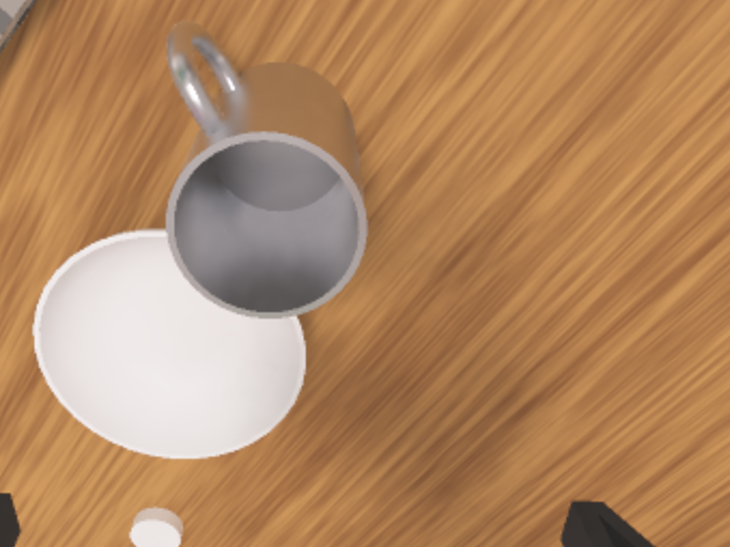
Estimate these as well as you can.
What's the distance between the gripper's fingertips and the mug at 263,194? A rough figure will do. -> 293 mm
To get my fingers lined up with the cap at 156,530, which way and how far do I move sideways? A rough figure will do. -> left by 94 mm
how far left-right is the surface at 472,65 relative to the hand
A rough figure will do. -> right by 84 mm
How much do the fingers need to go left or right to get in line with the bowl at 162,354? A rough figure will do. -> left by 77 mm
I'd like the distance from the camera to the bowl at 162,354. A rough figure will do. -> 443 mm
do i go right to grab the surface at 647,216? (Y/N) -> Y
